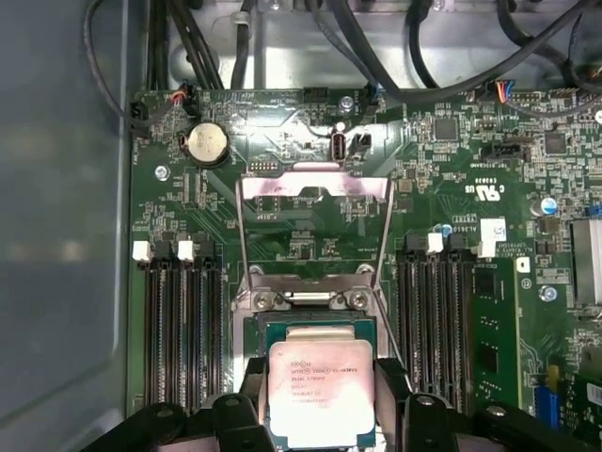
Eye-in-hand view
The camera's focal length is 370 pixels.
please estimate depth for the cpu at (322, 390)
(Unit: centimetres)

15.2 cm.

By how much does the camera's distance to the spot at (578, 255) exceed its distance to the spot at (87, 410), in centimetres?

3.3 cm.

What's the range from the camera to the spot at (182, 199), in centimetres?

18.9 cm.

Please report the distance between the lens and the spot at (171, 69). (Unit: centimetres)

21.1 cm.

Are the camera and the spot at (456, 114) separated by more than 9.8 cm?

Yes.

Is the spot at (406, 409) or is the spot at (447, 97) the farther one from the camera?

The spot at (447, 97).

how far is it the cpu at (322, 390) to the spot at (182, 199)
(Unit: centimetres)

11.2 cm.

